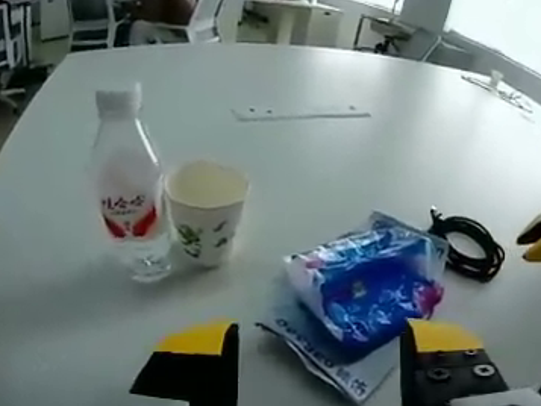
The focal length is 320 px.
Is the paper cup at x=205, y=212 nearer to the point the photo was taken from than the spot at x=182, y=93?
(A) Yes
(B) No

A

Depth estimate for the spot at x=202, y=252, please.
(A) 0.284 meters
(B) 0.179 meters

A

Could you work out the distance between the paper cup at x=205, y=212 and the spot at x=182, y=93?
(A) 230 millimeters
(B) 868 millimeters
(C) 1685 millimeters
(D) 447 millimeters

D

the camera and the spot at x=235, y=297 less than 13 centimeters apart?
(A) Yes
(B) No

B

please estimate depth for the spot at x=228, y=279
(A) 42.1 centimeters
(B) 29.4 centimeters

B

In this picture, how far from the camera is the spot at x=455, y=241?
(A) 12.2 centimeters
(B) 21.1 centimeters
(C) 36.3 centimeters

C

